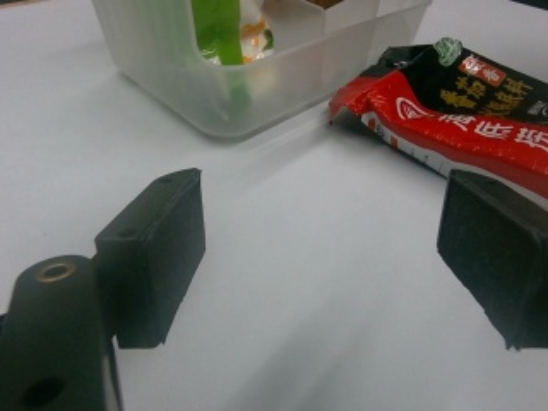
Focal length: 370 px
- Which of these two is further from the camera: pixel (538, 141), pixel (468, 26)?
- Pixel (468, 26).
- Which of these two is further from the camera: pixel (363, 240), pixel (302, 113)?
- Pixel (302, 113).
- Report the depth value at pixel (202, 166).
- 210 millimeters.
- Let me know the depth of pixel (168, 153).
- 217 millimeters.
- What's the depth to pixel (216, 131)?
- 216 millimeters.
